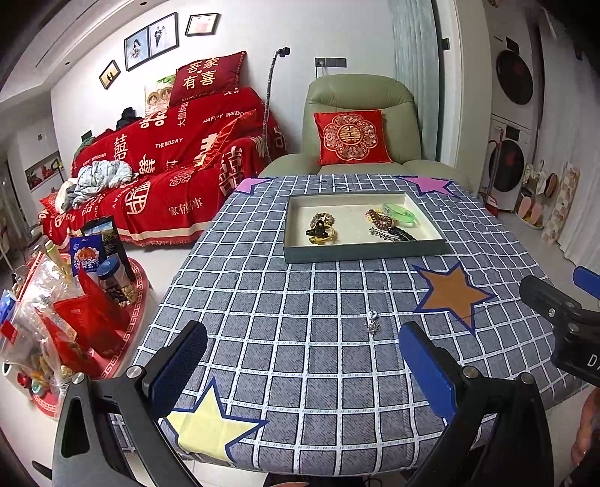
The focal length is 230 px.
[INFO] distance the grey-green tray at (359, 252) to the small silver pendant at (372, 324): 0.131 m
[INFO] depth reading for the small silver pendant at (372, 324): 0.281 m
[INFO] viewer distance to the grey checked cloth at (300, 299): 0.326 m
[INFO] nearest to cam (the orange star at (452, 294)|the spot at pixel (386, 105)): the orange star at (452, 294)
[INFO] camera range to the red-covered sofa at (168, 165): 1.563 m
